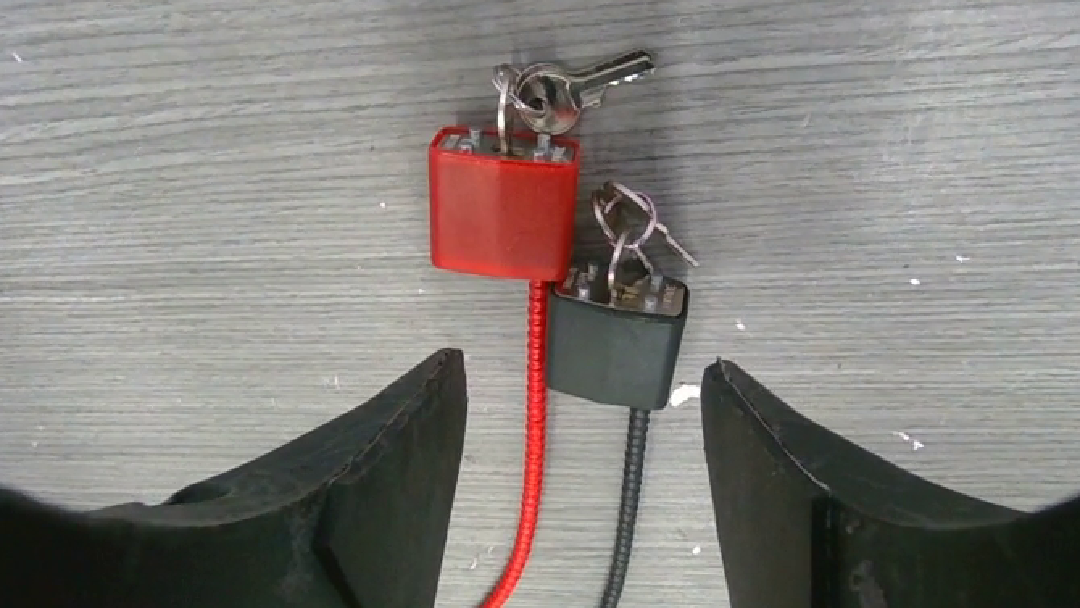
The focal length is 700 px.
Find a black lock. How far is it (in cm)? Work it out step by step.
Pixel: (619, 313)
Edge pixels: (548, 324), (678, 346)
Size in the image = √((678 − 548)² + (346 − 324)²) = 132 px
Physical size ≈ 3.3 cm
Depth = focal length × physical size ÷ size in the image = 700 × 3.3 ÷ 132 = 17.5 cm
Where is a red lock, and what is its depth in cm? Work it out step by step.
Pixel: (505, 192)
Edge pixels: (431, 197), (574, 210)
Size in the image = √((574 − 431)² + (210 − 197)²) = 144 px
Physical size ≈ 3.1 cm
Depth = focal length × physical size ÷ size in the image = 700 × 3.1 ÷ 144 = 15.1 cm
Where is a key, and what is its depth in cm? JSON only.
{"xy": [556, 91], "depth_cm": 15.4}
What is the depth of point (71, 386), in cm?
22.4
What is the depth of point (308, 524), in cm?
6.5
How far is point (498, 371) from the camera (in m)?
0.203
